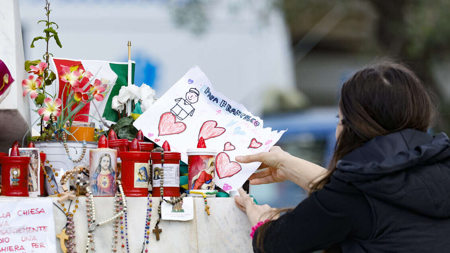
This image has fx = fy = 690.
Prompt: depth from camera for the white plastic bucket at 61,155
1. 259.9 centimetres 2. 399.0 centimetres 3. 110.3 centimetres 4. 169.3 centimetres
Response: 4

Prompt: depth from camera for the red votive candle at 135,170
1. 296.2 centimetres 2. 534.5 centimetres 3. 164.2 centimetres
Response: 3

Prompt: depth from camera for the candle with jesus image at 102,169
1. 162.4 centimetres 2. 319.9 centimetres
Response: 1

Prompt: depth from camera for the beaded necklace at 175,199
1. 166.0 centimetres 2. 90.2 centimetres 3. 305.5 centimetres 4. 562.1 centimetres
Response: 1

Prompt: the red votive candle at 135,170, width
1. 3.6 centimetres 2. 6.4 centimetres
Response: 2

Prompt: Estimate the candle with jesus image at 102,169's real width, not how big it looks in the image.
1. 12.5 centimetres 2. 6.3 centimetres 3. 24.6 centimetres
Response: 2

